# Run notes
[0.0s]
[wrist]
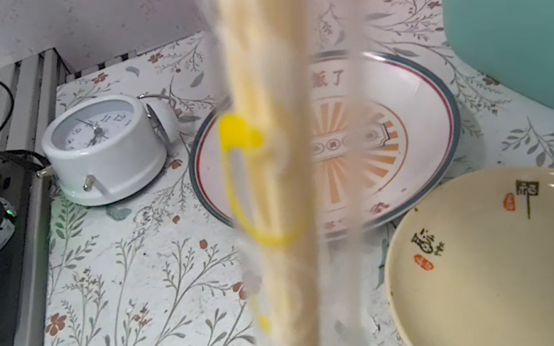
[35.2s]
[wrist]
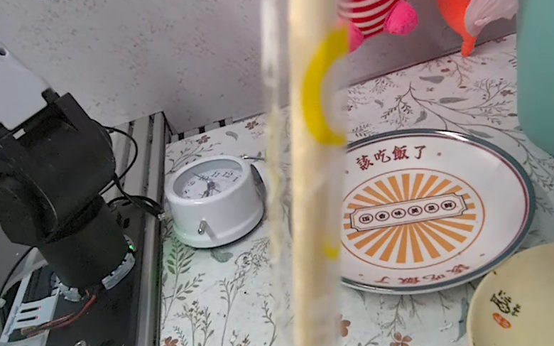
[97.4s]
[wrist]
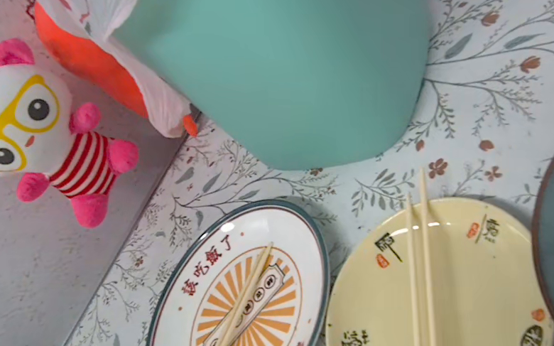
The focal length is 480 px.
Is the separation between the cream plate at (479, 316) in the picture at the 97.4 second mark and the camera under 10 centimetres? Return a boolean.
False
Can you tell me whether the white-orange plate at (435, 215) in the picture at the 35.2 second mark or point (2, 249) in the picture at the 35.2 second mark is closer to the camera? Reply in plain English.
The white-orange plate at (435, 215) in the picture at the 35.2 second mark, I think.
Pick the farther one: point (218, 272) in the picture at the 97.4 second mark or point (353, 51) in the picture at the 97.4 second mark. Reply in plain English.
Point (218, 272) in the picture at the 97.4 second mark is the more distant one.
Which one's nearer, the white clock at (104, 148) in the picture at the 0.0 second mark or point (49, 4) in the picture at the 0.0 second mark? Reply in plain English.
the white clock at (104, 148) in the picture at the 0.0 second mark
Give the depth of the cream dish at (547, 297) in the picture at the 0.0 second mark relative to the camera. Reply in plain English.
Somewhere near 24.3 centimetres.
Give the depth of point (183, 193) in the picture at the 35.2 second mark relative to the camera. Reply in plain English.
45.2 centimetres from the camera.
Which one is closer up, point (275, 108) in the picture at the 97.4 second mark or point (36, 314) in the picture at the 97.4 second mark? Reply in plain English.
Point (275, 108) in the picture at the 97.4 second mark is nearer the lens.
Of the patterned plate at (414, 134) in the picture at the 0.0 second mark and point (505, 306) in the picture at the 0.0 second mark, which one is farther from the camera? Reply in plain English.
Farther: the patterned plate at (414, 134) in the picture at the 0.0 second mark
